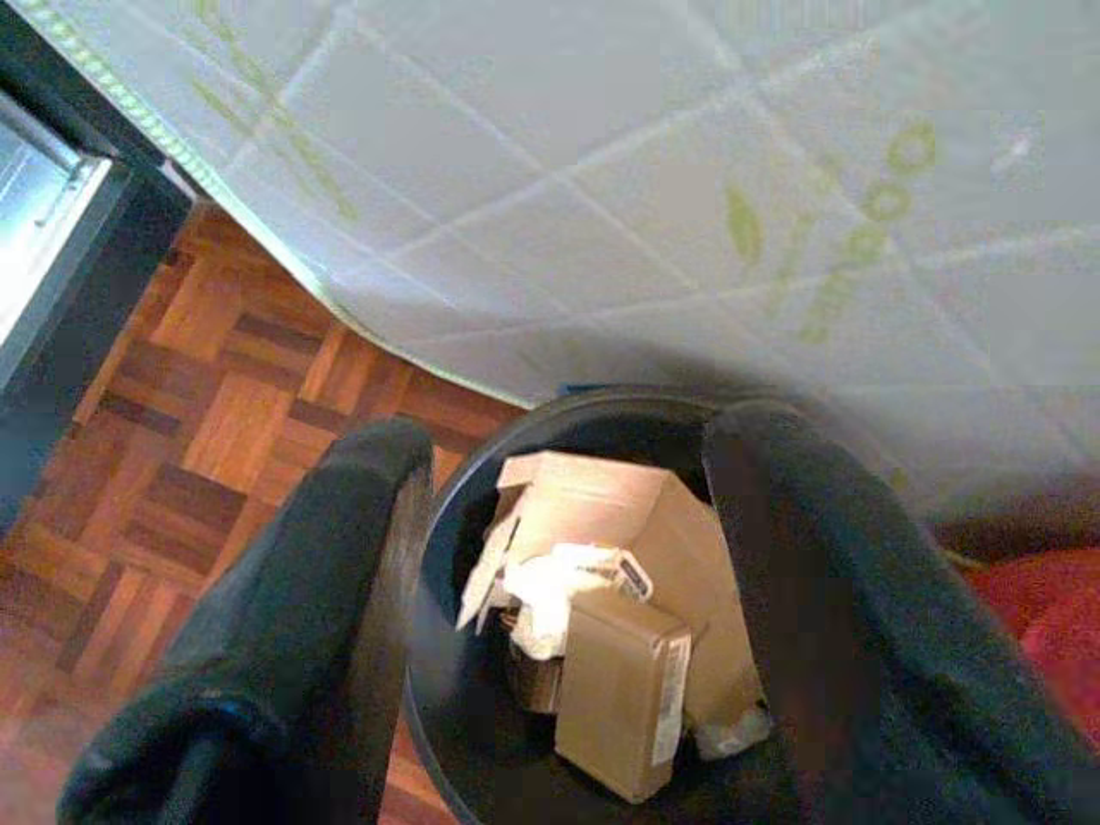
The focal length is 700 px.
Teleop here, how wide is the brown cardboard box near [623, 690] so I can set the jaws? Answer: 3 inches
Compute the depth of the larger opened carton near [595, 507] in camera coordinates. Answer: 19 inches
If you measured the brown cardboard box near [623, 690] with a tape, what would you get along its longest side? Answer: 5 inches
